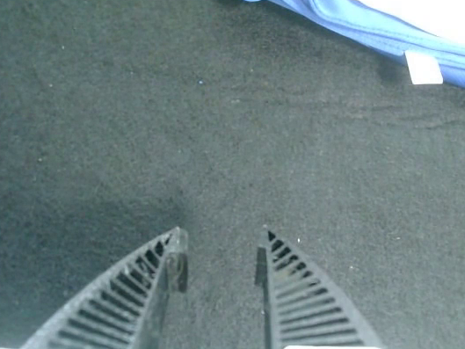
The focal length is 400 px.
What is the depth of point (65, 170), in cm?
16.9
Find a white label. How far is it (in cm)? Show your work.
Pixel: (425, 69)
Opposite edges: (408, 71), (438, 63)
Apparent span = √((438 − 408)² + (71 − 63)²) = 31 px
Real span ≈ 1.7 cm
Depth = focal length × real span ÷ apparent span = 400 × 1.7 ÷ 31 = 21.9 cm
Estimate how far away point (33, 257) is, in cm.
15.5
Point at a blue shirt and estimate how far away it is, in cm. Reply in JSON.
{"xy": [337, 9], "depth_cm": 19.4}
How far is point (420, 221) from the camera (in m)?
0.192
